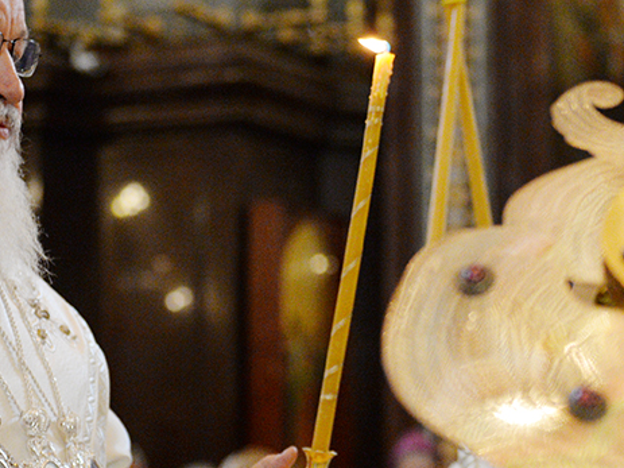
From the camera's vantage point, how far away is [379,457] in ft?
24.3

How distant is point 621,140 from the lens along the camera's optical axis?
148 cm

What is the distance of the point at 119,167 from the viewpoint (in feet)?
25.8

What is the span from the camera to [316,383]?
26.2ft

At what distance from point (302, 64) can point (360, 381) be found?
1784 millimetres

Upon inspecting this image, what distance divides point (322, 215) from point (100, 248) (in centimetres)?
121

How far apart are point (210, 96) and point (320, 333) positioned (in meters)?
1.44

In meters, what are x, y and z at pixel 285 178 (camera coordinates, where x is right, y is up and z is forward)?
(-0.15, 0.30, 7.99)

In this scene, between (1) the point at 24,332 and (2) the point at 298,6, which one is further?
(2) the point at 298,6

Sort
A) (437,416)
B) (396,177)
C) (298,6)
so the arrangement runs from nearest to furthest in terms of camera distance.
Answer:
(437,416)
(396,177)
(298,6)

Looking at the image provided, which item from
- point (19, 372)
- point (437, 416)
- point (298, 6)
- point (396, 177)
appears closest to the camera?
point (437, 416)

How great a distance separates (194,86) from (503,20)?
171cm

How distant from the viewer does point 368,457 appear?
829 cm

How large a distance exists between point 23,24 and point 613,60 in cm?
484

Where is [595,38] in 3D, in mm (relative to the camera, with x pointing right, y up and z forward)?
(1349, 931, 6959)

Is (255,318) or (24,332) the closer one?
(24,332)

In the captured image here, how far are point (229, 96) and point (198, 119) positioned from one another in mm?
209

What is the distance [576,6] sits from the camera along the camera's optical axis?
6947 mm

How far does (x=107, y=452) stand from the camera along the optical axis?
262cm

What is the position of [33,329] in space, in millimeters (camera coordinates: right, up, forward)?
(-469, -161, 2467)

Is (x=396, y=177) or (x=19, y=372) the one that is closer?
(x=19, y=372)

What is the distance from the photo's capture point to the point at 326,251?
8047 millimetres

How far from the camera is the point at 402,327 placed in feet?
4.69
